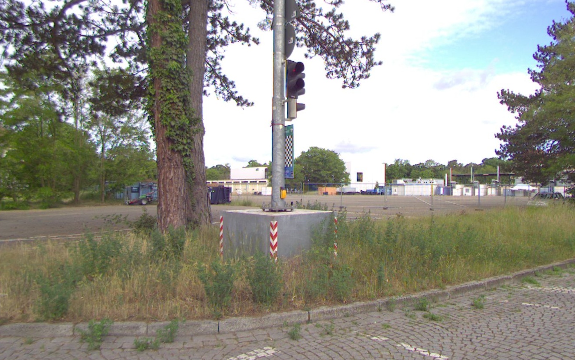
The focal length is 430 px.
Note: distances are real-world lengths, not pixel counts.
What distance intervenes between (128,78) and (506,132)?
34.6 metres

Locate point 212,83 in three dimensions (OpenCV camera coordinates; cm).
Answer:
(-283, -350, 1597)

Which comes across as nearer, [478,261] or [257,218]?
[257,218]

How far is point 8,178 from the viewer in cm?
2456

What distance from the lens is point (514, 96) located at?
4101cm

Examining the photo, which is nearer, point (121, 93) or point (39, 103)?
point (121, 93)

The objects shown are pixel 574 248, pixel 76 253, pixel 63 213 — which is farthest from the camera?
pixel 63 213

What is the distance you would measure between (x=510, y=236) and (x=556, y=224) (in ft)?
5.19

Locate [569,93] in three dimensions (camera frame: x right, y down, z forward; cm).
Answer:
(1818, -539, 2785)

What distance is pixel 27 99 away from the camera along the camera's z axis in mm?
26403

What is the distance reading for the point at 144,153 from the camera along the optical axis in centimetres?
3188

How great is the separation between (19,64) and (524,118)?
3314cm

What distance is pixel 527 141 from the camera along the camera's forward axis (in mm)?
36474

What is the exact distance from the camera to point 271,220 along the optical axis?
618 centimetres

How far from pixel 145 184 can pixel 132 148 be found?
6.97 m

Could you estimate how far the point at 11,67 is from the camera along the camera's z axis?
521 inches

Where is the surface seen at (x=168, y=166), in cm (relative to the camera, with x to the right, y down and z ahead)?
(-254, -28, 903)

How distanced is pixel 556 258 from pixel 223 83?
11.9 meters

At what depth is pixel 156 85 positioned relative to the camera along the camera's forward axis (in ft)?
29.0

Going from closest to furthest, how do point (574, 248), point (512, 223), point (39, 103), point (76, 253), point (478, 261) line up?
point (76, 253)
point (478, 261)
point (574, 248)
point (512, 223)
point (39, 103)

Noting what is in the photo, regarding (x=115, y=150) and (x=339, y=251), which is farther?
(x=115, y=150)

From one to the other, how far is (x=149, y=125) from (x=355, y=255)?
5.23 metres

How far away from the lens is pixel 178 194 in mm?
9170
